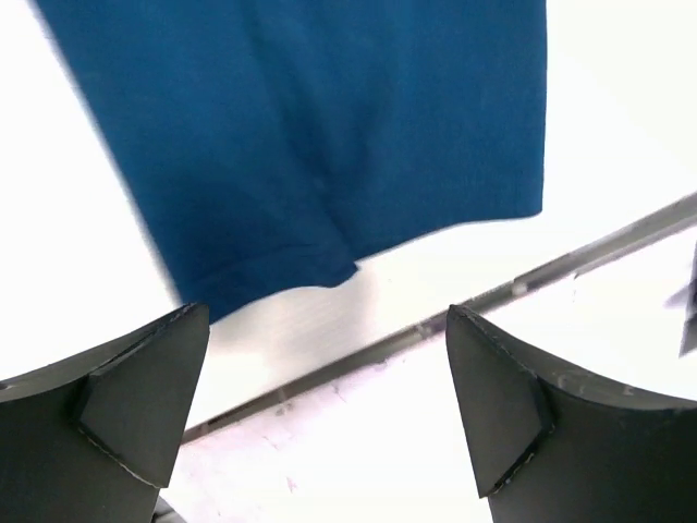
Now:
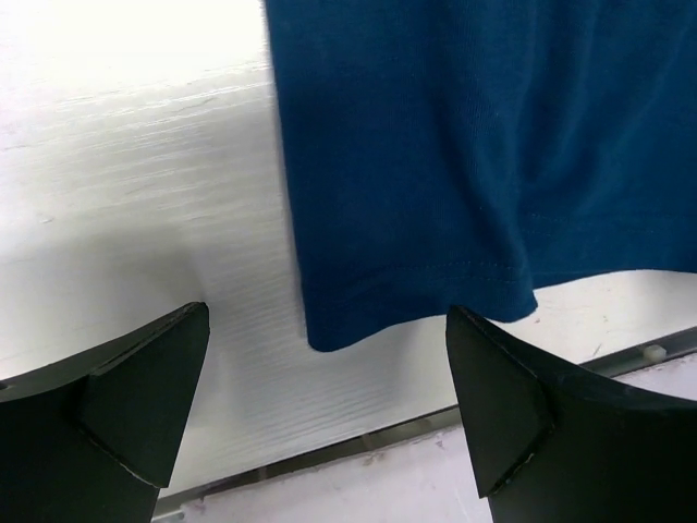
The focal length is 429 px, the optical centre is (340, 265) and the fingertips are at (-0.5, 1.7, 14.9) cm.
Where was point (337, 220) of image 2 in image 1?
[181, 232]
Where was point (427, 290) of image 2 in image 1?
[270, 273]
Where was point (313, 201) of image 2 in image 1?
[158, 221]
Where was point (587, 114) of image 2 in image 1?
[350, 121]
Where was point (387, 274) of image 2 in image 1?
[233, 265]
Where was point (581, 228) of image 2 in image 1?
[382, 204]
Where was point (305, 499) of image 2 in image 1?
[241, 448]
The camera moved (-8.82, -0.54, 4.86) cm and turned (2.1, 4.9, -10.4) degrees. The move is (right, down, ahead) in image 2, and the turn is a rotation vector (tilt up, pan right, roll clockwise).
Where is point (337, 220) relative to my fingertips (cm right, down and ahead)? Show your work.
Same point in image 1: (181, 232)
Lens distortion: small
With the camera's turn undone = (181, 232) rotated by (-2.1, -4.9, 10.4) degrees = (146, 214)
Disparity in x = 146 - 337 = -191 px
Pixels from centre = 146 - 340 = -194 px
Depth = (focal length · move right - pixels from centre · move ahead) / disparity = (429 · (-8.82) - (-194) · 4.86) / (-191) = (-3783.78 - (-942.84)) / (-191) = -2840.94 / (-191) = 14.9 cm
Right of the camera = (x - centre x) · depth / focal length = (337 - 340) · 14.9 / 429 = -0.1 cm
Down from the camera = (y - centre y) · depth / focal length = (220 - 265) · 14.9 / 429 = -1.6 cm
Offset = (right, down, depth) - fingertips = (-0.1, -1.6, 14.9) - (-0.5, 1.7, 14.9) = (0.4, -3.3, 0.0) cm
Would the fingertips close on that exact spot? no
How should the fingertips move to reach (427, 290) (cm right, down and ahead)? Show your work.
Same point in image 1: (270, 273)
Lens distortion: small
With the camera's turn undone = (270, 273) rotated by (-2.1, -4.9, 10.4) degrees = (230, 273)
Disparity in x = 230 - 427 = -197 px
Pixels from centre = 230 - 340 = -110 px
Depth = (focal length · move right - pixels from centre · move ahead) / disparity = (429 · (-8.82) - (-110) · 4.86) / (-197) = (-3783.78 - (-534.6)) / (-197) = -3249.18 / (-197) = 16.5 cm
Right of the camera = (x - centre x) · depth / focal length = (427 - 340) · 16.5 / 429 = 3.3 cm
Down from the camera = (y - centre y) · depth / focal length = (290 - 265) · 16.5 / 429 = 1.0 cm
Offset = (right, down, depth) - fingertips = (3.3, 1.0, 16.5) - (-0.5, 1.7, 14.9) = (3.8, -0.7, 1.6) cm
Would the fingertips close on that exact spot? no
